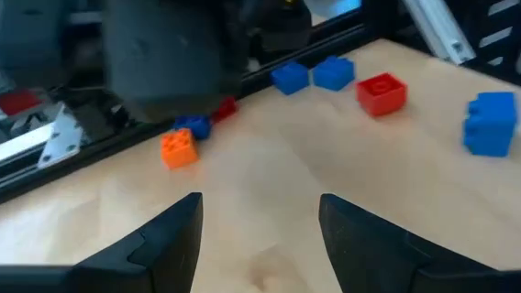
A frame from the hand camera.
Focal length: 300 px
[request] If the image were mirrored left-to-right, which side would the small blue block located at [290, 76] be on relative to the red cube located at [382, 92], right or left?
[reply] Right.
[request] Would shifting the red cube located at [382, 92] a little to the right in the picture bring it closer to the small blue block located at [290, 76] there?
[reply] No.
